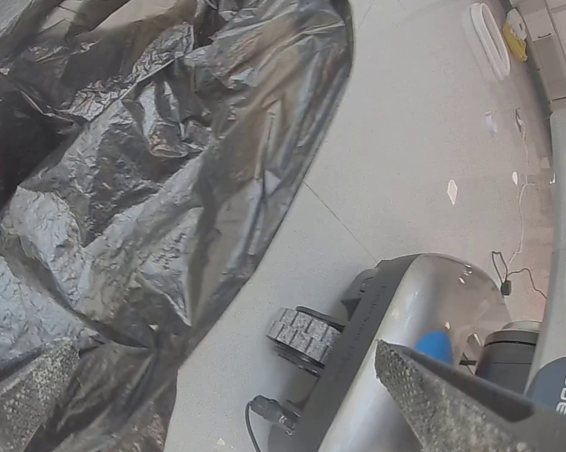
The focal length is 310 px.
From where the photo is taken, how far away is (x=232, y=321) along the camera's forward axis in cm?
48.7

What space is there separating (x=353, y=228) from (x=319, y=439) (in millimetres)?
424

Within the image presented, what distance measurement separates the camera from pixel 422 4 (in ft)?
3.259

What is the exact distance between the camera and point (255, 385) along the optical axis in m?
0.515

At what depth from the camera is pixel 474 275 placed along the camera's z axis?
512 millimetres

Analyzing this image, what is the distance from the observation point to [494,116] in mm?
1431

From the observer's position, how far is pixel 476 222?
1139 millimetres

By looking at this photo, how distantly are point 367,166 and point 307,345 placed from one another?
426 millimetres

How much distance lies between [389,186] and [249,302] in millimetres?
451

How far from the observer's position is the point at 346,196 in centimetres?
65.4

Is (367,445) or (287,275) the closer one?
(367,445)

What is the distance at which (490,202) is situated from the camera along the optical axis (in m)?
1.265

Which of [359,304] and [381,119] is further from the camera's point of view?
[381,119]

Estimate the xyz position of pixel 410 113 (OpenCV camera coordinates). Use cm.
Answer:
(36.3, -30.2, 83.8)

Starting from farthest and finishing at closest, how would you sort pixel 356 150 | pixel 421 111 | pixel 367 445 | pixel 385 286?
pixel 421 111, pixel 356 150, pixel 385 286, pixel 367 445

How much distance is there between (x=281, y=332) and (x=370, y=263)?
32.0 centimetres

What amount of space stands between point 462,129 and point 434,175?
0.350m

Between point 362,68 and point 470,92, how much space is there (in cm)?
81.6

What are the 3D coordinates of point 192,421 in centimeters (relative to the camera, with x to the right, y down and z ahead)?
(-12.9, 31.1, 44.2)

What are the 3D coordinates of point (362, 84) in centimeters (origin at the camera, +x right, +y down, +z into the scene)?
(19.8, -32.7, 70.4)

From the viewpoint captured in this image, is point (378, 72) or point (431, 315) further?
point (378, 72)

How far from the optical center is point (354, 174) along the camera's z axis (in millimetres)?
672

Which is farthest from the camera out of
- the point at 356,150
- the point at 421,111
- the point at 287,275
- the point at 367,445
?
the point at 421,111
